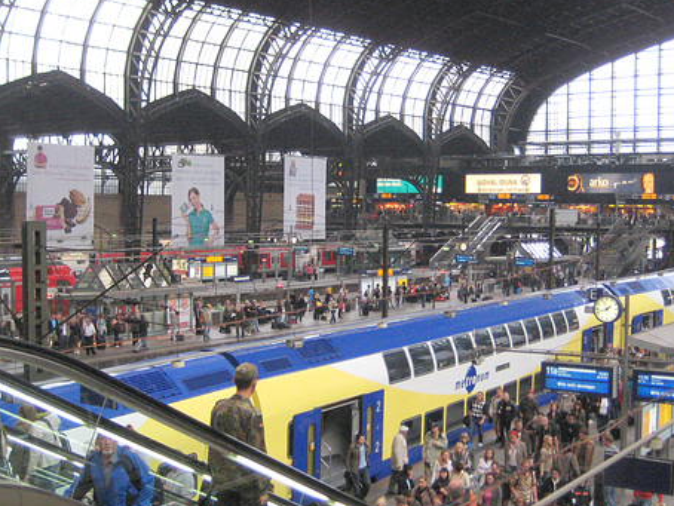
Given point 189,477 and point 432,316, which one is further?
point 432,316

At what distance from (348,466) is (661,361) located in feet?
21.4

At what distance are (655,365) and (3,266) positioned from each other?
18387mm

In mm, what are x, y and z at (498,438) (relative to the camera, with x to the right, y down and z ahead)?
(3583, 4125, 17322)

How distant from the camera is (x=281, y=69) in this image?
54110mm

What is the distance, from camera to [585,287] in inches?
967

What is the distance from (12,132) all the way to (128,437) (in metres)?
50.9

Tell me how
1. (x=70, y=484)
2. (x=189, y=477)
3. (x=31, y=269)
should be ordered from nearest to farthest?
1. (x=70, y=484)
2. (x=189, y=477)
3. (x=31, y=269)

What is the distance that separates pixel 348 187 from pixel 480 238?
10.4 m

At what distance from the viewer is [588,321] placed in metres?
23.0

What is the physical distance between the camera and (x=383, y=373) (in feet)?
48.9

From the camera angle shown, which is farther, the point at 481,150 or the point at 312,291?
the point at 481,150

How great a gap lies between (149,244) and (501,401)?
2350 centimetres

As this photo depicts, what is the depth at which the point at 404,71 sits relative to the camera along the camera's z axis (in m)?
64.3

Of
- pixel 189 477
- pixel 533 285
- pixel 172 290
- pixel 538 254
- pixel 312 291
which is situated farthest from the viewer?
pixel 538 254

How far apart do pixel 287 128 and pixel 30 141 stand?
128 feet

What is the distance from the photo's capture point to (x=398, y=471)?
42.9 feet

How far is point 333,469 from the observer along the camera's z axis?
46.0 feet

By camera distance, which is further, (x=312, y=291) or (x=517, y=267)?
(x=517, y=267)

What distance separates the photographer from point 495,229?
5452 cm

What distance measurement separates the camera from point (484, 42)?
62443 millimetres

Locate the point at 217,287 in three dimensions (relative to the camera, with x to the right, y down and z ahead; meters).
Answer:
(-3.97, 1.14, 26.52)

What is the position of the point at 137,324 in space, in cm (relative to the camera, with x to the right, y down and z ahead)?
(-564, 202, 2262)
